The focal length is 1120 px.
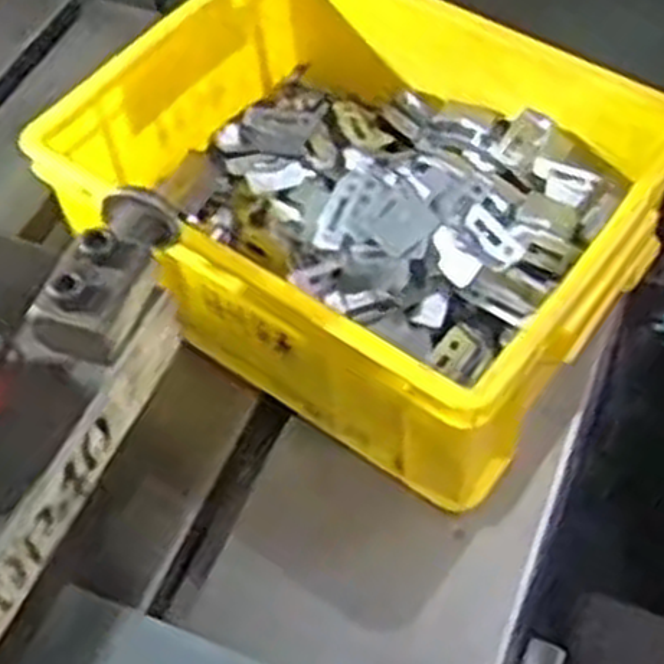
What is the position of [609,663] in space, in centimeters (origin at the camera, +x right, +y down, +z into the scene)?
(37.1, 43.5, 154.1)

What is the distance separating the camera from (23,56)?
0.87 m

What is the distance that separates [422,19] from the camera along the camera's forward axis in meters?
0.76

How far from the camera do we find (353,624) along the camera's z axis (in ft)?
2.08

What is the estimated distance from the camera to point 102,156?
733mm

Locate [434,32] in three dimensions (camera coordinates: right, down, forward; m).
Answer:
(0.071, -0.207, 0.756)

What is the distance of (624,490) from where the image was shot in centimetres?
157.5

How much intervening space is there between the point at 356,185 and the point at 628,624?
1064mm

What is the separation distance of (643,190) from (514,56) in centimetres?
15.3

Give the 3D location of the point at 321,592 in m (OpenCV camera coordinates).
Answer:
(-0.005, 0.143, 0.647)

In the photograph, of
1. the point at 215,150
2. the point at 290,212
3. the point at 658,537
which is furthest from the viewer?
the point at 658,537

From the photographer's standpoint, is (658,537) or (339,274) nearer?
(339,274)

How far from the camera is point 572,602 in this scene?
1.57 m

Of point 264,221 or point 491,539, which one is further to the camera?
point 264,221

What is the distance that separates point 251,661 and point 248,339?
18.8 centimetres

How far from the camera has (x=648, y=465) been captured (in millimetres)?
1572

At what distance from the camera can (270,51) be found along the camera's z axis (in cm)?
83.5

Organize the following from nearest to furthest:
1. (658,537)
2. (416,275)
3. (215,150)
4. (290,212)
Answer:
(416,275), (290,212), (215,150), (658,537)

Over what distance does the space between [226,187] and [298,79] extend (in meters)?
0.12

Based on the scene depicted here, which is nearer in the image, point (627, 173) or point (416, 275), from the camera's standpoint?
point (416, 275)

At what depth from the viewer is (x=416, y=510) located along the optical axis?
2.209 ft

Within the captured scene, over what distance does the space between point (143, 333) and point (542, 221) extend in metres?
0.24

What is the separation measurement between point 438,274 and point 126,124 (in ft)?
0.81
